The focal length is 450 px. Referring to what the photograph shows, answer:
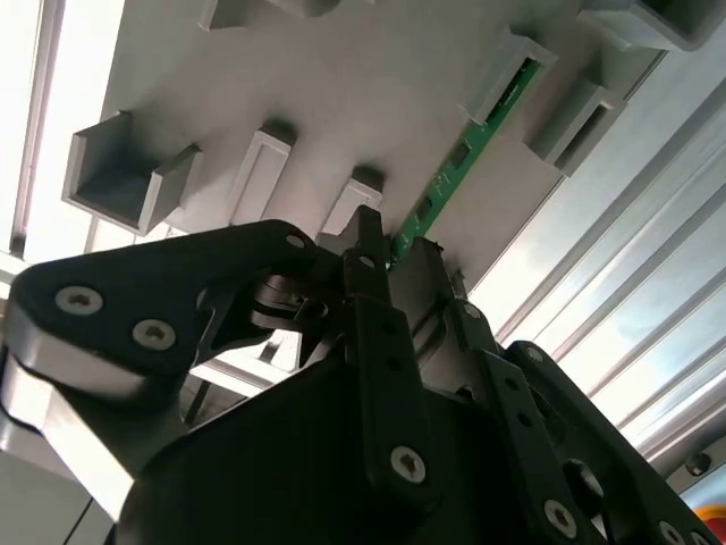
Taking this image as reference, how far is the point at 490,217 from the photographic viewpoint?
0.230m

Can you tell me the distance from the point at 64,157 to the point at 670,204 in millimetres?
312

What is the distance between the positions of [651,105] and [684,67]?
18mm

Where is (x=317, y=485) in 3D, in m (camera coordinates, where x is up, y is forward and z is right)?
(-0.031, 0.065, -0.006)

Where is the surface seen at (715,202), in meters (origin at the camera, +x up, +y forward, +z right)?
(0.033, 0.224, 0.178)

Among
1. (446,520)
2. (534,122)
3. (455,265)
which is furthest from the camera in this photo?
(455,265)

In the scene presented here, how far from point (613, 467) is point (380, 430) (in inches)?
2.29

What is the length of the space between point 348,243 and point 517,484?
83mm

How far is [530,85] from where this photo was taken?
0.173m

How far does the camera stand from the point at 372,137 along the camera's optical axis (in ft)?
0.690

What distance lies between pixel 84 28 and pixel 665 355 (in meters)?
0.359

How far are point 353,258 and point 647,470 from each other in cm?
8.1

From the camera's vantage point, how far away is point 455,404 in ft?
0.298

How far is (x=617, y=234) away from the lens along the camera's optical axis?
0.773 feet

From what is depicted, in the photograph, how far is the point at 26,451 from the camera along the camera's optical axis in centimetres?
8.1

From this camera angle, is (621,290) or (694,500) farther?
(694,500)

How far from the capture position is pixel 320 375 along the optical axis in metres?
0.085

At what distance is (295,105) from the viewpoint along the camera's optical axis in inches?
8.04

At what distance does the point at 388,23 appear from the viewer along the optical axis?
18.6 centimetres

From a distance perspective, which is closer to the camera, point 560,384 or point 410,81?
point 560,384

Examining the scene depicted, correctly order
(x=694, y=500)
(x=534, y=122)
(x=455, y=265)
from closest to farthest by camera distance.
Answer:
(x=534, y=122), (x=455, y=265), (x=694, y=500)

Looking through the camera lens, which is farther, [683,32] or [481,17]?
[481,17]

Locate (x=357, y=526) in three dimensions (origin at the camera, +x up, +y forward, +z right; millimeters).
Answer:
(-36, 62, 0)
